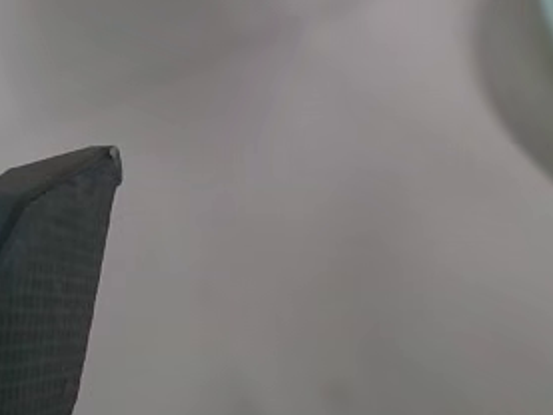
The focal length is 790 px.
<question>i need the depth for point (516, 86)</question>
<answer>Approx. 238 mm.</answer>
<question>Depth estimate for point (248, 16), please.</question>
<answer>Approx. 266 mm.</answer>
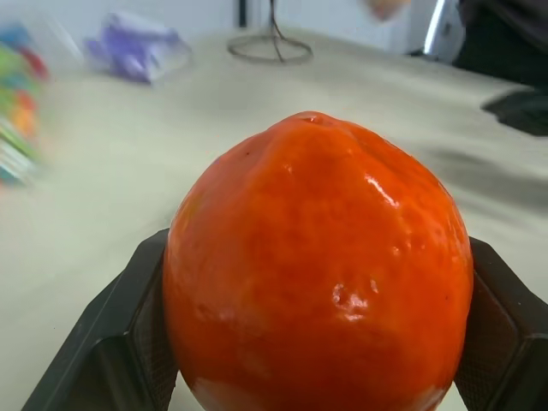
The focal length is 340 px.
<question>i need the depth for point (295, 56)</question>
<answer>Approx. 612 mm.</answer>
<question>Depth estimate for point (200, 357), please.</question>
<answer>Approx. 60 mm.</answer>
